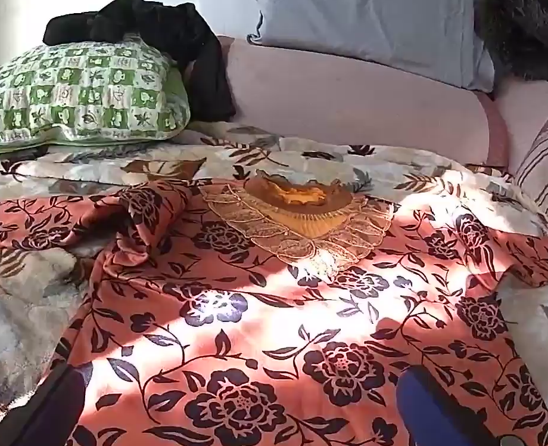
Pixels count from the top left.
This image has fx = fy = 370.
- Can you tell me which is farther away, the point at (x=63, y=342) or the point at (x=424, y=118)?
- the point at (x=424, y=118)
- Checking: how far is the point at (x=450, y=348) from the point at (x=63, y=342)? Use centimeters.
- approximately 37.5 cm
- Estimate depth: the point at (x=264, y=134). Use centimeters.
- approximately 72.1 cm
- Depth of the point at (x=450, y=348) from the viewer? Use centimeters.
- approximately 33.3 cm
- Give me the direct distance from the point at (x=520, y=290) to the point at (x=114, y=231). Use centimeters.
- approximately 56.2 cm
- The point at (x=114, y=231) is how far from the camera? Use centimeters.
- approximately 41.4 cm
